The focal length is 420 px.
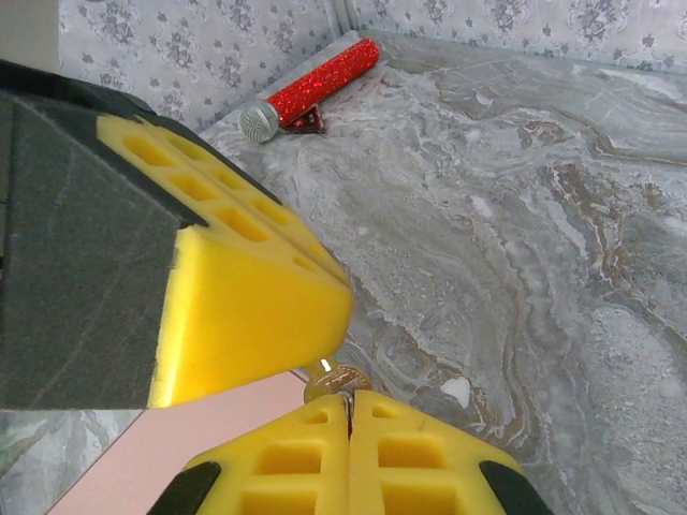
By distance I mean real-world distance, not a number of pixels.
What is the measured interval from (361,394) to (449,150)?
15.84 inches

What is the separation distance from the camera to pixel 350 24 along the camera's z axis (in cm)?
73.2

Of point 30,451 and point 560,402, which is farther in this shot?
point 30,451

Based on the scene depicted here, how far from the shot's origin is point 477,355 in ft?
0.982

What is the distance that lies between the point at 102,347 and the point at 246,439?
0.091 feet

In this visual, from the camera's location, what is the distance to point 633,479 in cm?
23.1

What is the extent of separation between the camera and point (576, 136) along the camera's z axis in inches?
16.26

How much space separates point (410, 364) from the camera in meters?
0.308

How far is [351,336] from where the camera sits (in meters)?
0.336

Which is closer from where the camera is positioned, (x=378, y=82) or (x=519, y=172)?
(x=519, y=172)

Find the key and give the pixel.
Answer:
[335,380]

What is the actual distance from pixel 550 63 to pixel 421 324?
1.267 ft

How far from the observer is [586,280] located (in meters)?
0.313

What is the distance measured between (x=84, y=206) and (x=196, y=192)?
0.019 metres

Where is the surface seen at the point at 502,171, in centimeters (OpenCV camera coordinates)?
(15.4, -8.4, 41.0)

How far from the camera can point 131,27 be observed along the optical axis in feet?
1.770

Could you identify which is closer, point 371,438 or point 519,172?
point 371,438

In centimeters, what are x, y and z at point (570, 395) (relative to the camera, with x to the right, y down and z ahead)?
(14.4, 8.9, 26.7)
